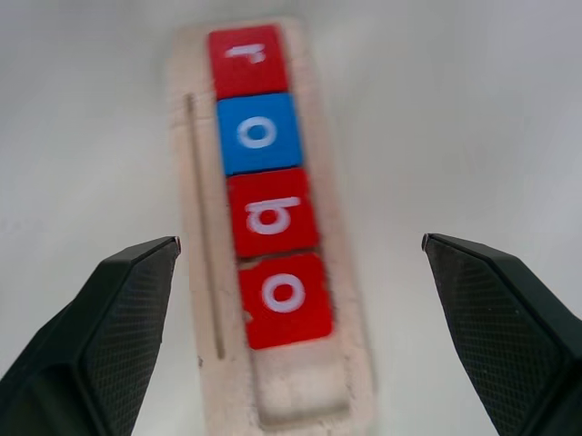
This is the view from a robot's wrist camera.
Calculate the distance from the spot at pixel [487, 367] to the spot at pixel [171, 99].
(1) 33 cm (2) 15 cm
2

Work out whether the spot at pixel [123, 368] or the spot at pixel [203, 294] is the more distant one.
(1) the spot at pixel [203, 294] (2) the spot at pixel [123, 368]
1

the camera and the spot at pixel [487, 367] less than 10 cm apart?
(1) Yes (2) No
1

